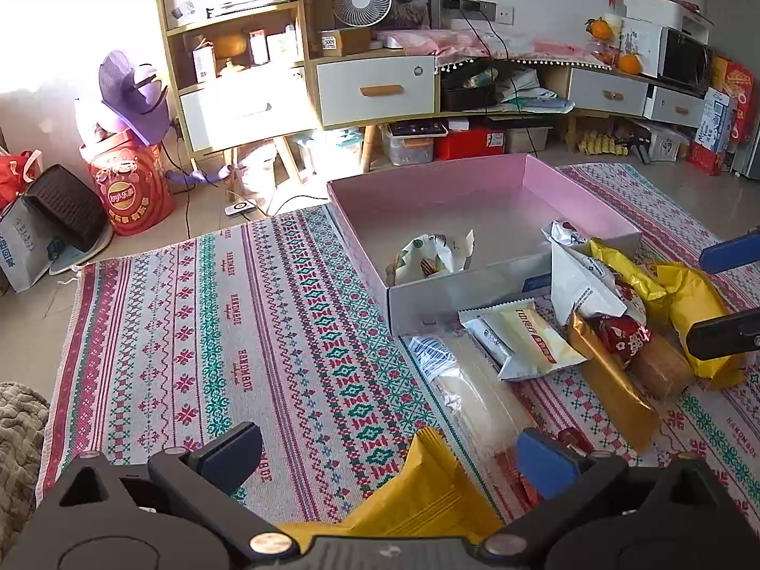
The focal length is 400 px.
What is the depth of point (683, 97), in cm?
120.8
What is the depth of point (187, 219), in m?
1.019
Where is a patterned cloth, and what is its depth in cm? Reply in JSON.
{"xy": [214, 318], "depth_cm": 30.8}
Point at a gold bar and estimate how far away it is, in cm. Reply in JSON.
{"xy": [610, 387], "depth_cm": 21.7}
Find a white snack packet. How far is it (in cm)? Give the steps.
Position in the image: (434, 256)
Edge pixels: (391, 264), (474, 245)
Apparent size = sqrt((474 - 391)^2 + (264 - 245)^2) = 85 px
Actual size ≈ 6.4 cm
Distance from the camera = focal length * actual size / apparent size = 400 * 6.4 / 85 = 30.1 cm
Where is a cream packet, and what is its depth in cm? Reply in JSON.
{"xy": [536, 340], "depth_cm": 26.1}
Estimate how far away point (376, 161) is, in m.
1.266
